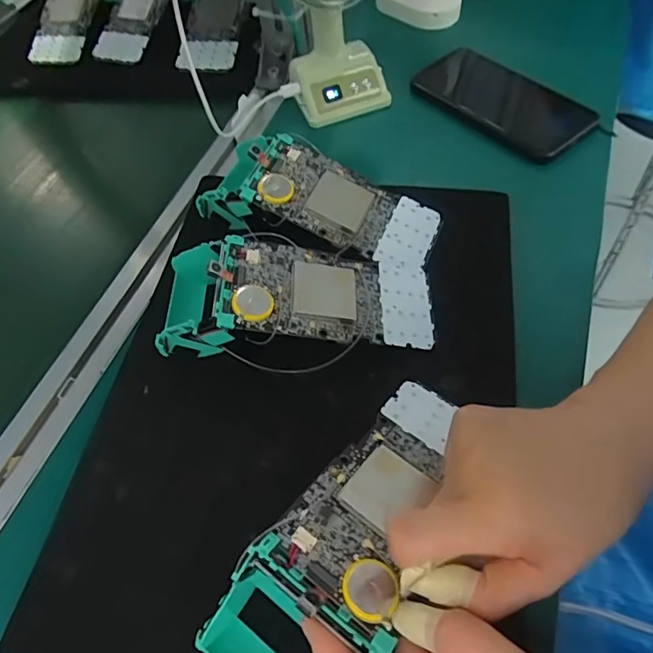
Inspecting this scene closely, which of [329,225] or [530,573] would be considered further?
[329,225]

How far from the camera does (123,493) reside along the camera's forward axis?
0.29m

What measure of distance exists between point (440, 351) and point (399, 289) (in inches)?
1.93

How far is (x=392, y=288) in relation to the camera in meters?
0.33

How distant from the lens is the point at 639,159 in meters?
1.28

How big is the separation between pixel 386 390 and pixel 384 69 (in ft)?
1.11

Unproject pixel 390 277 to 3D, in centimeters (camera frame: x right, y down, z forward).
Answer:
(4.3, -3.3, 33.8)

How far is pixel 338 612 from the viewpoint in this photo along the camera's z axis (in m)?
0.21

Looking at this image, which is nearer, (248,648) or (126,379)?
(248,648)

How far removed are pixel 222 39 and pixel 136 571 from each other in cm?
51.2

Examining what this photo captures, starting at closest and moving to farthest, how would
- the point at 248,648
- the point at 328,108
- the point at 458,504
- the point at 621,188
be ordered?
the point at 458,504 → the point at 248,648 → the point at 328,108 → the point at 621,188

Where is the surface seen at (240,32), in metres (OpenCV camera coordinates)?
(-0.089, -0.305, 0.521)

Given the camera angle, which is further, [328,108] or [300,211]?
[328,108]

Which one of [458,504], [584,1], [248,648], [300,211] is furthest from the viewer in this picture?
[584,1]

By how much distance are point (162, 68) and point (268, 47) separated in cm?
12.3

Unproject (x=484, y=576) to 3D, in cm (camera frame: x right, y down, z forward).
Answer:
(6.2, 9.9, 19.9)

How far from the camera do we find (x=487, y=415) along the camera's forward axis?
235 mm

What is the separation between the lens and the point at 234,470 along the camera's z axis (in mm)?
299

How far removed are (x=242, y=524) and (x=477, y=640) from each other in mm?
148

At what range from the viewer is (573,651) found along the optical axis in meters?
0.28

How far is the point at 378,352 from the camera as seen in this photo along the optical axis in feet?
1.01

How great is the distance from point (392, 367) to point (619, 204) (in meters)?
1.41

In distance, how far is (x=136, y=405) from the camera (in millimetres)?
312
